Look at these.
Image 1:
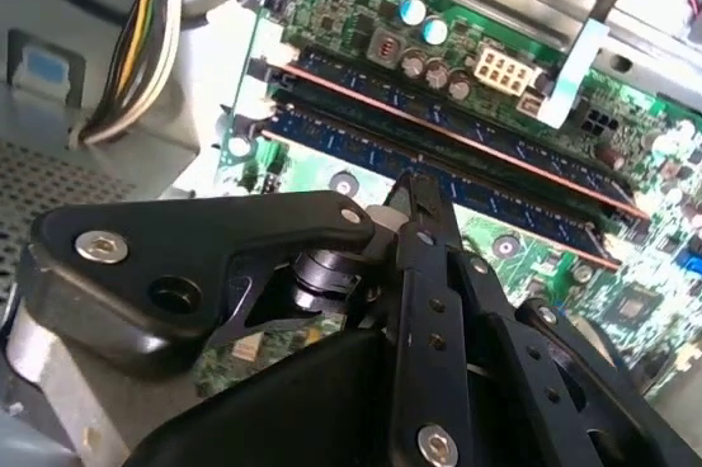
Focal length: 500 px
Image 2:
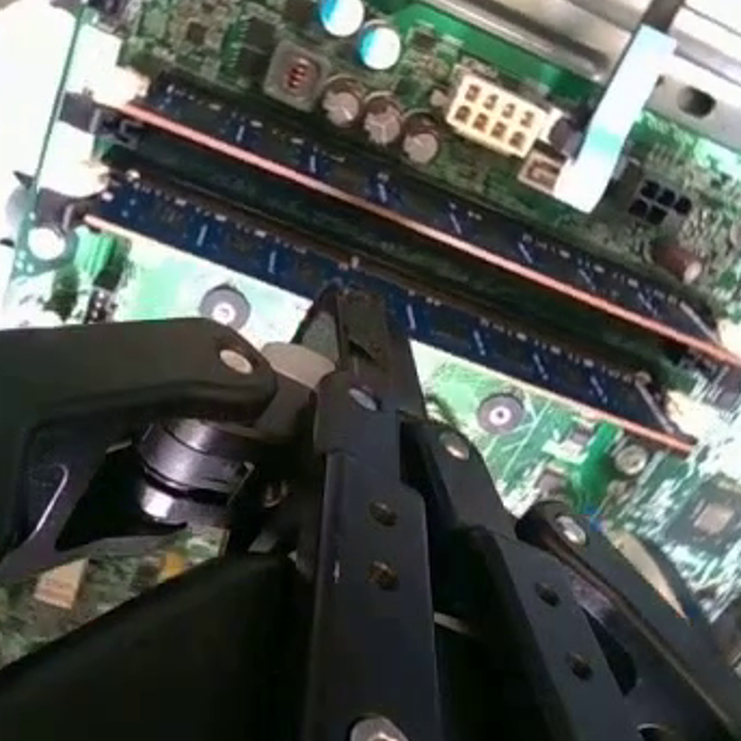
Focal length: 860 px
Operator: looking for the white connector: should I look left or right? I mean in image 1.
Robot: Right
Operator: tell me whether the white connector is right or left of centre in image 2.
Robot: Right
